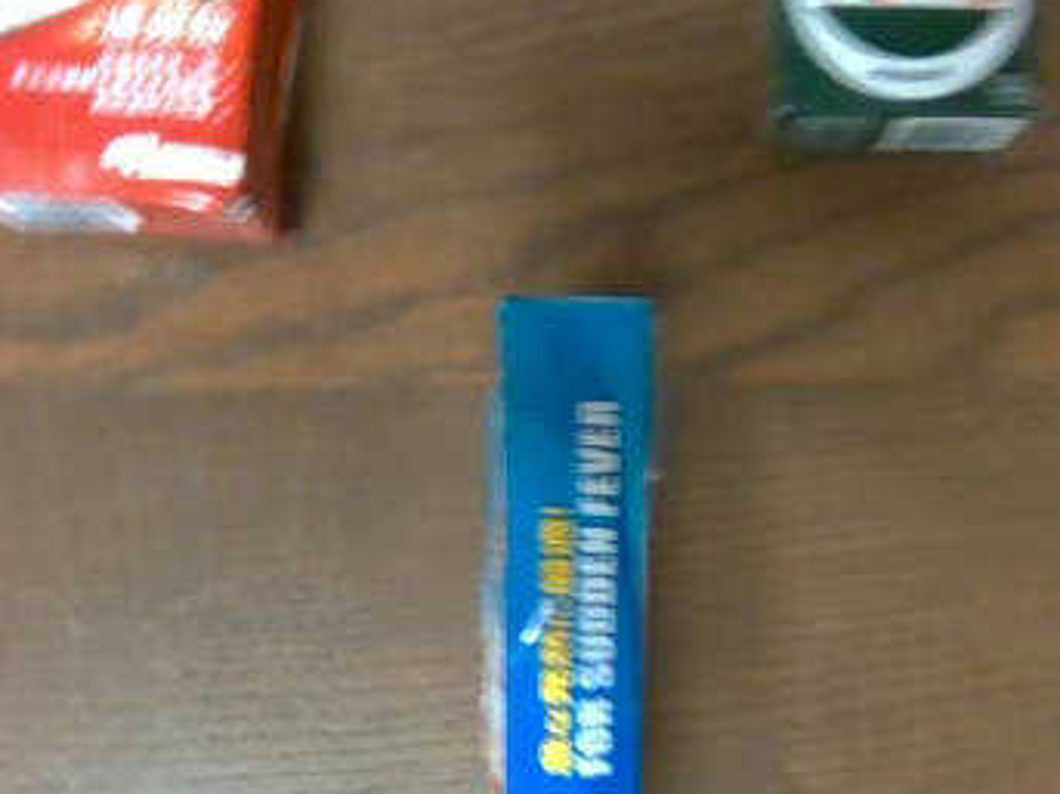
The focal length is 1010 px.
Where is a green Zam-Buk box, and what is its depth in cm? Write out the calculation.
Location: (900, 54)
Opposite edges: (777, 66), (1033, 66)
Size in the image = 1033 - 777 = 256 px
Actual size ≈ 6.2 cm
Distance from the camera = focal length × actual size / size in the image = 1010 × 6.2 / 256 = 24.5 cm
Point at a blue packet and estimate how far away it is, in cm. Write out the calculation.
Location: (573, 440)
Opposite edges: (485, 694), (642, 697)
Size in the image = √((642 - 485)² + (697 - 694)²) = 157 px
Actual size ≈ 2.5 cm
Distance from the camera = focal length × actual size / size in the image = 1010 × 2.5 / 157 = 16.1 cm
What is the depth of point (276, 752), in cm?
26.0
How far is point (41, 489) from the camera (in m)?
0.260
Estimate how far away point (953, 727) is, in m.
0.263
